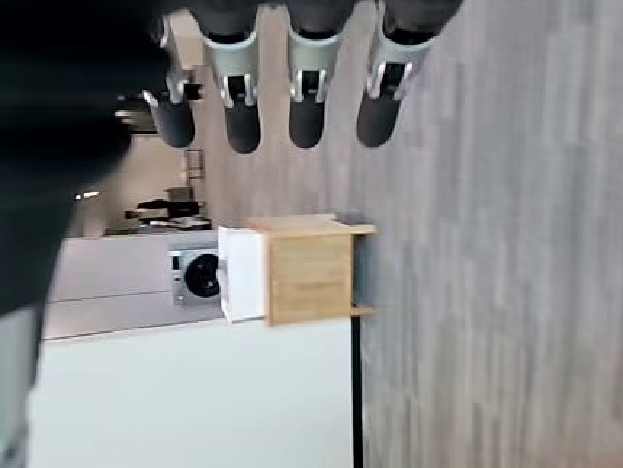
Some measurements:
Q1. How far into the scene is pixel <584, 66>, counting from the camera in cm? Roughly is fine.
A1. Along the camera's viewing axis, pixel <584, 66> is 88 centimetres out.

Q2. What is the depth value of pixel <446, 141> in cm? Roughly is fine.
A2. The distance from the camera to pixel <446, 141> comes out to 124 centimetres.

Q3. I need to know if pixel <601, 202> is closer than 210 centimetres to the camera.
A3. Yes

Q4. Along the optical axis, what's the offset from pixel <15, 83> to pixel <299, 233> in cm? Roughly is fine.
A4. Pixel <299, 233> is farther from the camera than pixel <15, 83> by 149 centimetres.

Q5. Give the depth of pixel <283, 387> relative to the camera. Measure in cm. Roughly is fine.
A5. In camera coordinates, pixel <283, 387> has a depth of 173 centimetres.

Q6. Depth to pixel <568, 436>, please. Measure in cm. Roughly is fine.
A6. The distance from the camera to pixel <568, 436> comes out to 98 centimetres.

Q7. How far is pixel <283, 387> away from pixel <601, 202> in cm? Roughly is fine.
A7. The actual distance between pixel <283, 387> and pixel <601, 202> is close to 122 centimetres.

